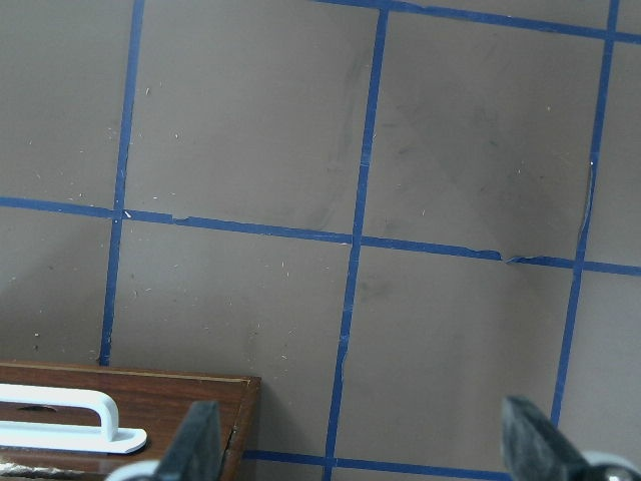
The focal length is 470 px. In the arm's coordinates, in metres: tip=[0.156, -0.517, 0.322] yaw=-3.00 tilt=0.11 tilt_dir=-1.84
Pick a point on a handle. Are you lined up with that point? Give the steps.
Handle: pixel (96, 401)
Spot straight below the gripper: (323, 297)
Gap right in the picture ≈ -0.180 m
Gap up in the picture ≈ -0.060 m
Picture right, in the arm's axes = (cos(yaw), sin(yaw)) = (cos(-3.00), sin(-3.00)) = (-0.990, -0.141)
Picture up, in the arm's axes = (-sin(yaw), cos(yaw)) = (0.141, -0.990)
Move = gap right * picture right + gap up * picture up = -0.180 * (-0.990, -0.141) + (-0.060) * (0.141, -0.990) = (0.170, 0.085) m
New position = tip + move = (0.156, -0.517) + (0.170, 0.085) = (0.326, -0.432) m
Distance to move = sqrt(0.170^2 + 0.085^2) = 0.190 m
Lined up (within 0.02 m)? 0.190 >= 0.02, so no
